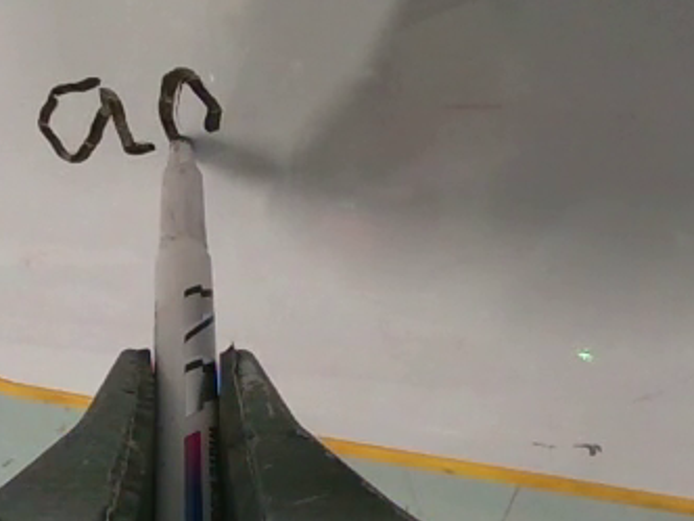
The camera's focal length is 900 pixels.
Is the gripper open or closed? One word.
Closed
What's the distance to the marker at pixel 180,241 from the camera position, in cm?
The distance from the camera to the marker at pixel 180,241 is 15.9 cm.
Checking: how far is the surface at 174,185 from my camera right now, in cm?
Seen from the camera, the surface at 174,185 lies at a depth of 17.0 cm.
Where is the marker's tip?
The marker's tip is on the white surface, at the bottom of a dark curved stroke.
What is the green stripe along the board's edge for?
The stripe along the board's edge is yellow-orange, not green, and its purpose isn't clear from the photo.
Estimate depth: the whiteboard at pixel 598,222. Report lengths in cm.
The range from the camera to the whiteboard at pixel 598,222 is 18.0 cm.
